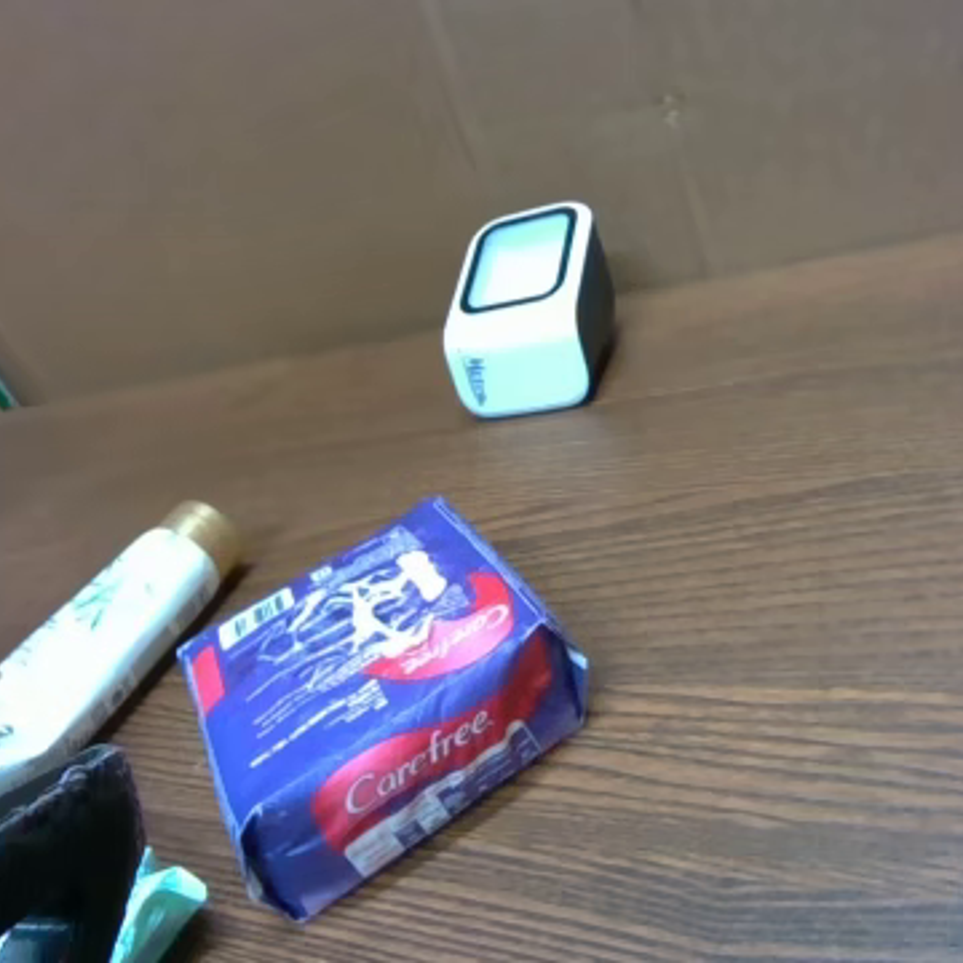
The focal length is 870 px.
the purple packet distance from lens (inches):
12
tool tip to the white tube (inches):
15
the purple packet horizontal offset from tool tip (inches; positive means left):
2
